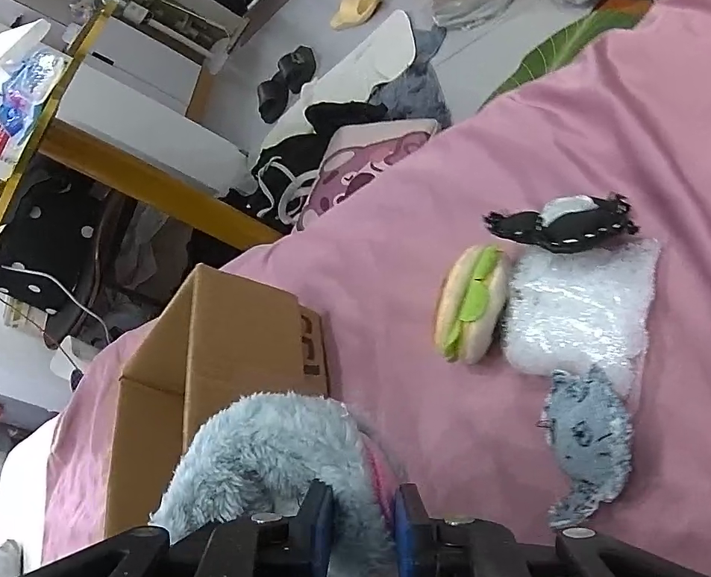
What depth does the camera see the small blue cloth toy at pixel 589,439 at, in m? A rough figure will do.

About 0.18 m

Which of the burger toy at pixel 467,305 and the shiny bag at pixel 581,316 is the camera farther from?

The burger toy

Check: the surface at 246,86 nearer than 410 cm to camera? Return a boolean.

True

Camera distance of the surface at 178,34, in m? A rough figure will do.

About 2.71 m

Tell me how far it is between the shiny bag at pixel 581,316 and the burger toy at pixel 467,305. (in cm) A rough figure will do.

About 6 cm

